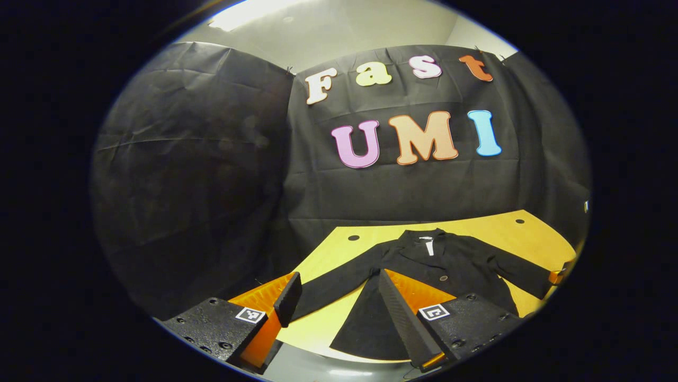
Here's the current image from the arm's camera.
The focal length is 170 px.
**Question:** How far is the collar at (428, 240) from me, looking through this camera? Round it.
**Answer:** around 40 cm

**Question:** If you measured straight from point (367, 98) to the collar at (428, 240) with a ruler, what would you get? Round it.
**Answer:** around 73 cm

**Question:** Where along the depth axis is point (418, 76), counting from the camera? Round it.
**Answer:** around 55 cm

